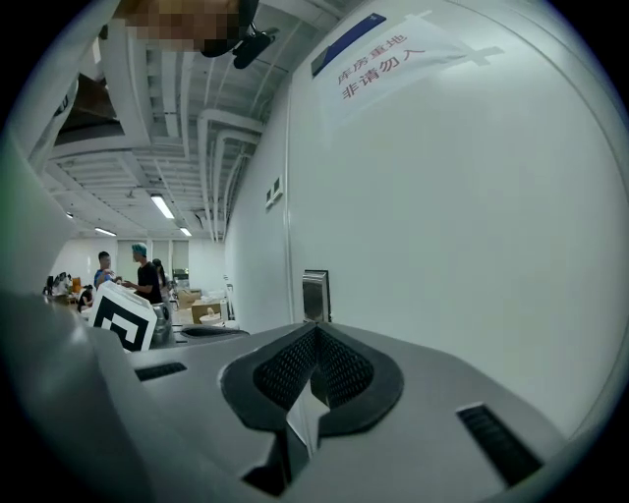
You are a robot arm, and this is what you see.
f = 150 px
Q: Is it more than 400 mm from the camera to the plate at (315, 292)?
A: nope
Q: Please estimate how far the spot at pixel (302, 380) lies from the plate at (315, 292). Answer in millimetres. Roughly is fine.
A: 202 mm
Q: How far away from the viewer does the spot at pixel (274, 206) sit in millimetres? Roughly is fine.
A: 644 mm
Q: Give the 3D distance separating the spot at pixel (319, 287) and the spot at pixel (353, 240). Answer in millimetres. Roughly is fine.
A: 111 mm
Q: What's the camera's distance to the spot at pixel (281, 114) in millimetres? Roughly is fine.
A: 654 mm
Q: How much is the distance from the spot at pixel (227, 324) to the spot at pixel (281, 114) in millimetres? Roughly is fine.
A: 2696 mm
